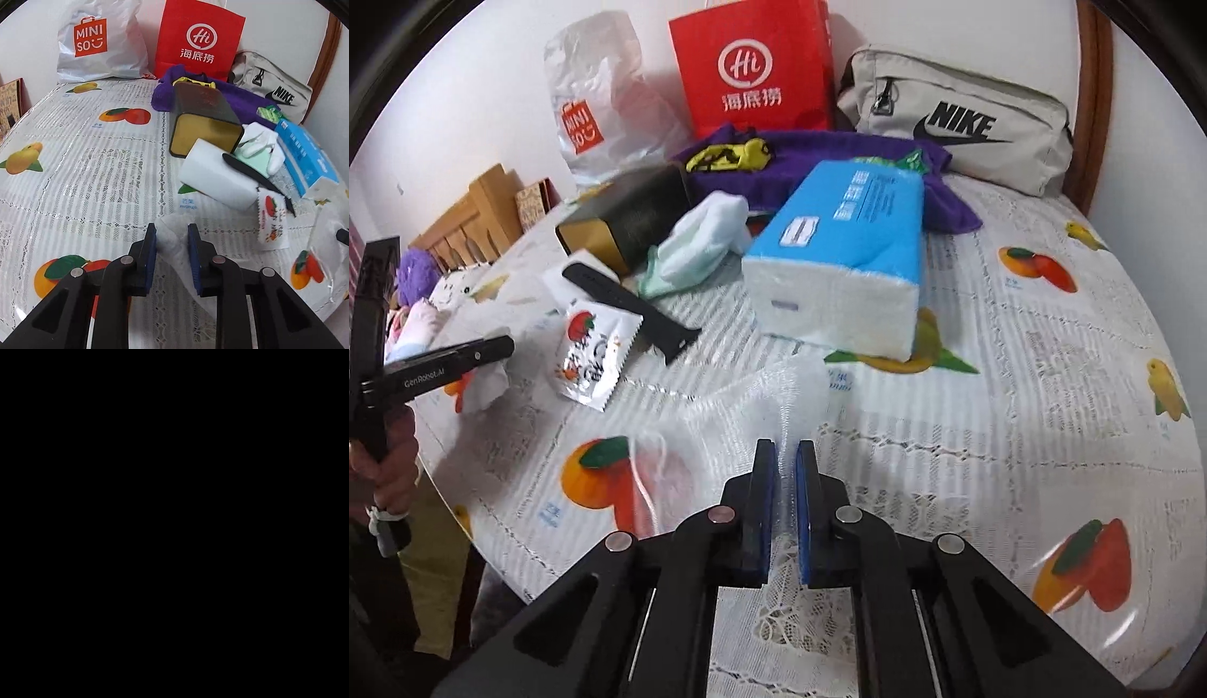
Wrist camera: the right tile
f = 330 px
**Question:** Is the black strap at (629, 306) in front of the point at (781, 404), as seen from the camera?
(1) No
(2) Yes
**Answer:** (1) No

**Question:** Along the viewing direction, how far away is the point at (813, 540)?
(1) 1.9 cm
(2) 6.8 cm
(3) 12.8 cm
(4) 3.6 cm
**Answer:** (2) 6.8 cm

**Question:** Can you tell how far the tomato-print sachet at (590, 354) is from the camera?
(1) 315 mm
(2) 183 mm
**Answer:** (2) 183 mm

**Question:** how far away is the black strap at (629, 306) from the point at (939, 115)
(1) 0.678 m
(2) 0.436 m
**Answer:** (2) 0.436 m

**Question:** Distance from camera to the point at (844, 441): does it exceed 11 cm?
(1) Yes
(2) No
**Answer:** (1) Yes

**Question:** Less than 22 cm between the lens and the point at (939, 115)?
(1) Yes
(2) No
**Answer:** (2) No

